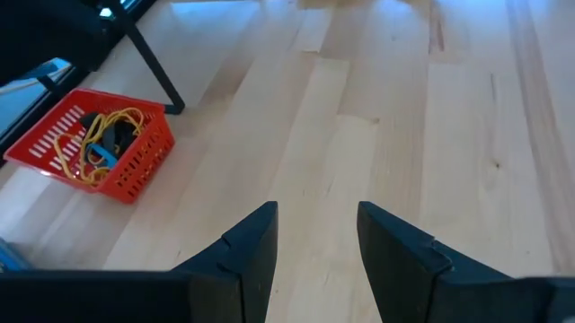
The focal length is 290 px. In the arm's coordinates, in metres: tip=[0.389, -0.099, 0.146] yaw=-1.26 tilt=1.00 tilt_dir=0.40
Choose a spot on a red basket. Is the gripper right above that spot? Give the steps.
Red basket: at (94, 156)
Where the gripper would land: (331, 302)
Offset right in the picture ~ -0.257 m
Offset up in the picture ~ 0.158 m
Picture right, in the arm's axes = (cos(yaw), sin(yaw)) = (cos(-1.26), sin(-1.26)) = (0.306, -0.952)
Picture up, in the arm's axes = (-sin(yaw), cos(yaw)) = (0.952, 0.306)
Move = offset right * picture right + offset up * picture up = -0.257 * (0.306, -0.952) + 0.158 * (0.952, 0.306) = (0.072, 0.293) m
New position = tip + move = (0.389, -0.099) + (0.072, 0.293) = (0.461, 0.194) m
Length of the move = sqrt(0.072**2 + 0.293**2) = 0.302 m
Lined up (within 0.02 m)? 0.302 >= 0.02, so no
